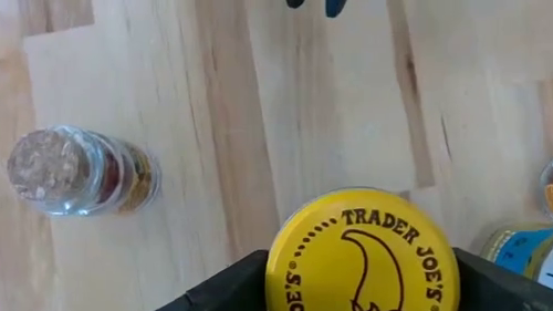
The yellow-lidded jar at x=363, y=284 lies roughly 2.5 cm from the fingertips.
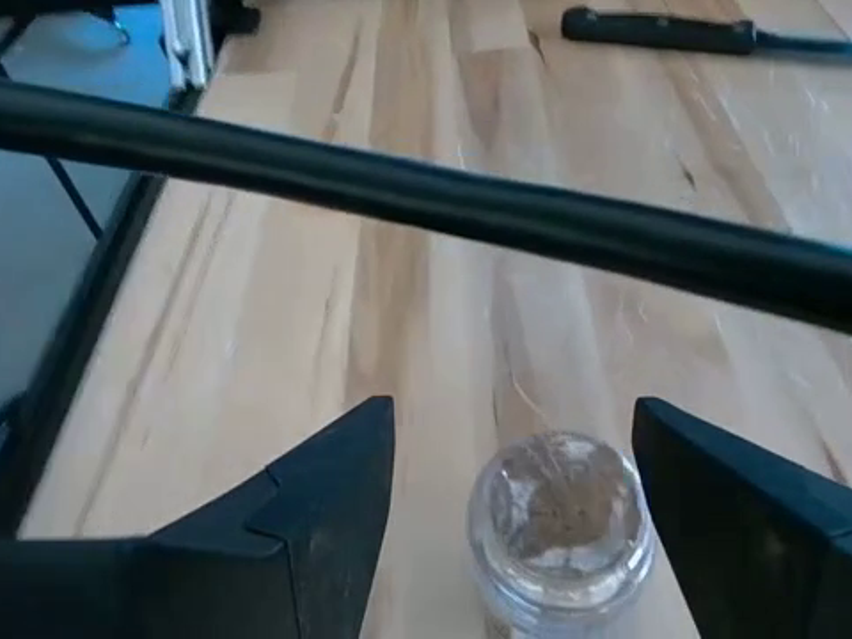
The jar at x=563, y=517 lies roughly 2.1 cm from the fingertips.
